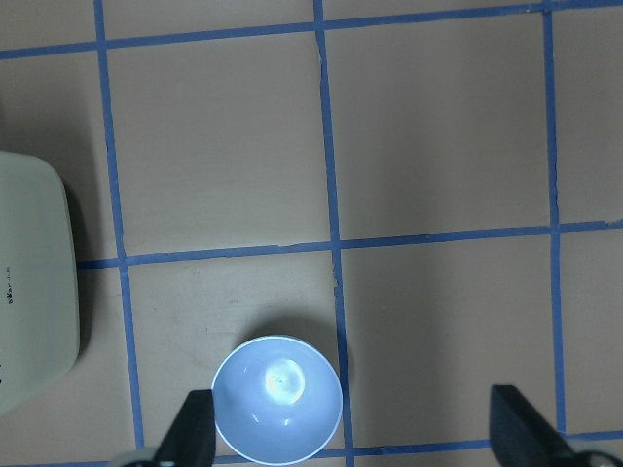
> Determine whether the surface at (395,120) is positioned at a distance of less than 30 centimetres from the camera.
no
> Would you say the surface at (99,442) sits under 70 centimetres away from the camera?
yes
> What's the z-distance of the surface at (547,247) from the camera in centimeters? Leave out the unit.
49.5
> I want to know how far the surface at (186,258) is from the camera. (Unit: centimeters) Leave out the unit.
50.8
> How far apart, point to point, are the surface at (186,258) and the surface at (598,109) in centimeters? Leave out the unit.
47.8
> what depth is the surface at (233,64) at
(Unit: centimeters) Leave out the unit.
49.2
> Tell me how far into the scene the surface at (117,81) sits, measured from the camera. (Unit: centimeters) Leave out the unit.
49.6
